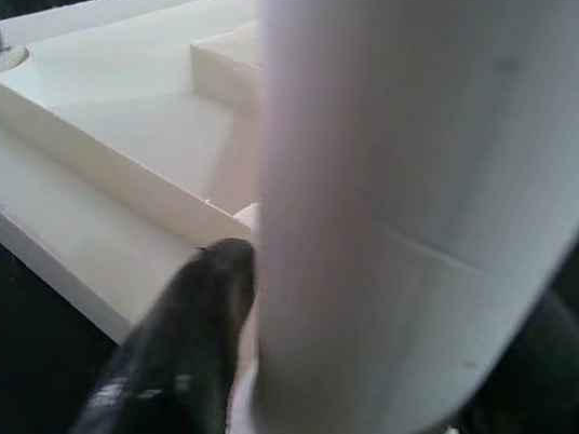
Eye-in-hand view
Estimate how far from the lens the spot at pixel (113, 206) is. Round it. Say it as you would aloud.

Twenty centimetres

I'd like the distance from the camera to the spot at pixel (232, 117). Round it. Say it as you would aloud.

Thirty centimetres

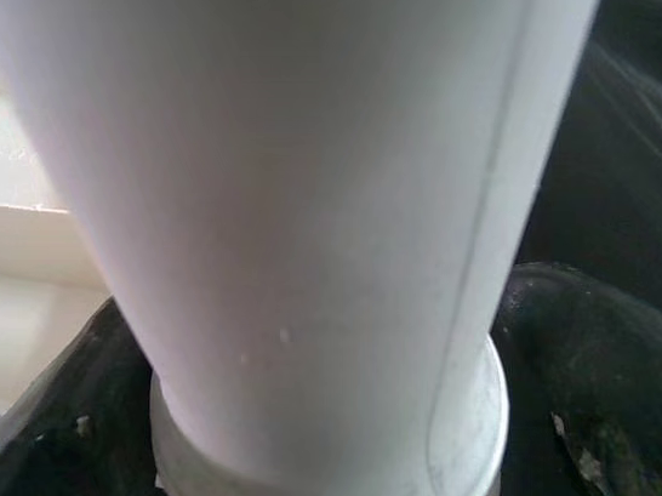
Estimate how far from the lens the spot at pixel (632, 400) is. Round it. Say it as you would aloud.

Six centimetres

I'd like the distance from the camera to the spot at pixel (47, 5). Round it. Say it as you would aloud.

Four centimetres

